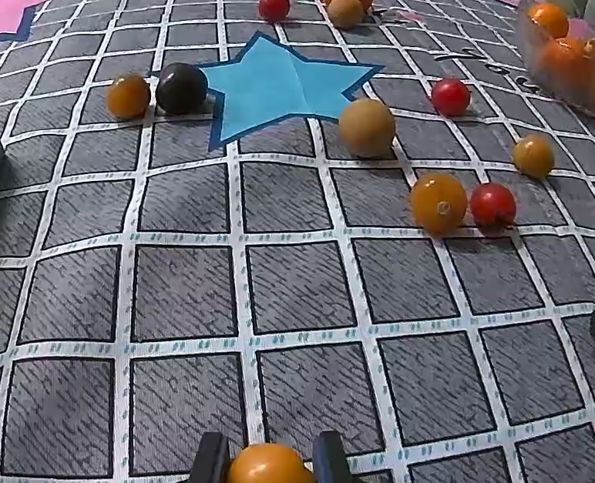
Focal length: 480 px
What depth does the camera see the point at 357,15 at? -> 316 millimetres.
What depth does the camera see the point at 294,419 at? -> 130 millimetres.
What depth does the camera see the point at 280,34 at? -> 305 millimetres.
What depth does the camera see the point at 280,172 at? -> 200 millimetres.
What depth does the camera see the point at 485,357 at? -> 151 millimetres.
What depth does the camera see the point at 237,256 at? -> 169 millimetres.
